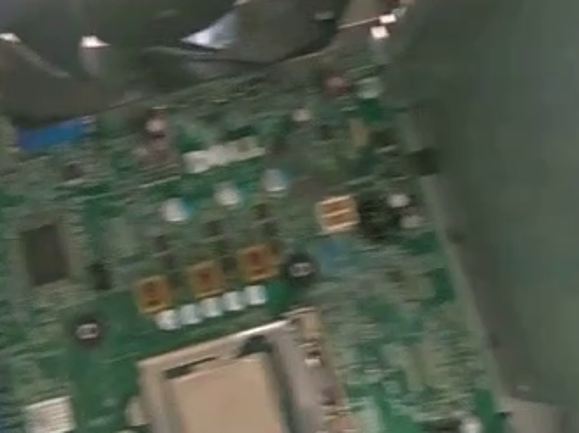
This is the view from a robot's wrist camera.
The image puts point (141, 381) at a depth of 229 millimeters.
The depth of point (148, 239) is 238 millimeters.
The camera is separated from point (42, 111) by 178 millimeters.
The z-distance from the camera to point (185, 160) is 244 millimeters.
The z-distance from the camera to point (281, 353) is 233 millimeters.
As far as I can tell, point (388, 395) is 239 millimeters from the camera.
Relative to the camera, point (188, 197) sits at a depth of 242 millimeters.
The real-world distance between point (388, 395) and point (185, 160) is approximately 106 millimeters.
